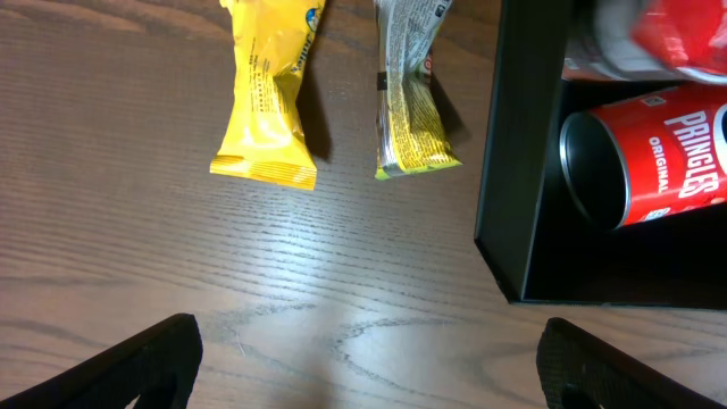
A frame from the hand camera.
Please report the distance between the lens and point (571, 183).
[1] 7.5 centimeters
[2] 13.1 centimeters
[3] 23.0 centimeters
3
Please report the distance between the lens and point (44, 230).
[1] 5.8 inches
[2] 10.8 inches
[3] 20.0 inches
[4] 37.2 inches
2
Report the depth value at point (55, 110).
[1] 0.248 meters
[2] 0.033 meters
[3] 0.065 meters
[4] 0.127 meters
1
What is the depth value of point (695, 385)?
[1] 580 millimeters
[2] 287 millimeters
2
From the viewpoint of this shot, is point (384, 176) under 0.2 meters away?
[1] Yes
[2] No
2
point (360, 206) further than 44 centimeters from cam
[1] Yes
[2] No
2
